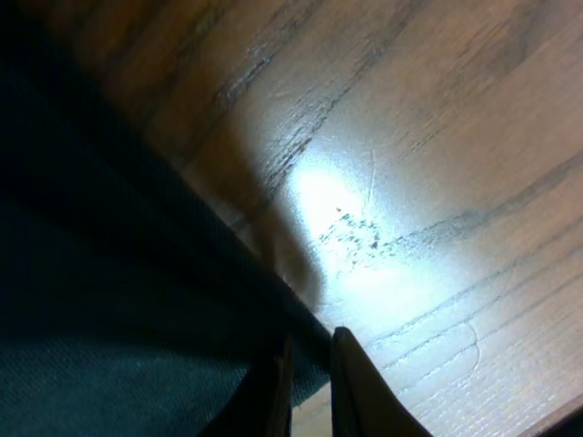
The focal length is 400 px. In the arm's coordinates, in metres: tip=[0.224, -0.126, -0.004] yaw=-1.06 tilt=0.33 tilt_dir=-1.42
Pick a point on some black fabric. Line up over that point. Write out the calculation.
Black fabric: pixel (106, 308)
Going straight down, the gripper lands at: (296, 333)
Gap right in the picture ≈ -0.041 m
Gap up in the picture ≈ 0.019 m
Picture right, in the arm's axes = (cos(yaw), sin(yaw)) = (cos(-1.06), sin(-1.06)) = (0.489, -0.872)
Picture up, in the arm's axes = (-sin(yaw), cos(yaw)) = (0.872, 0.489)
Move = gap right · picture right + gap up · picture up = -0.041 · (0.489, -0.872) + 0.019 · (0.872, 0.489) = (-0.003, 0.045) m
Target = tip + move = (0.224, -0.126) + (-0.003, 0.045) = (0.221, -0.081) m
Length of the move = √((-0.003)² + 0.045²) = 0.045 m
Lined up already (within 0.02 m)? 0.045 ≥ 0.02, so no
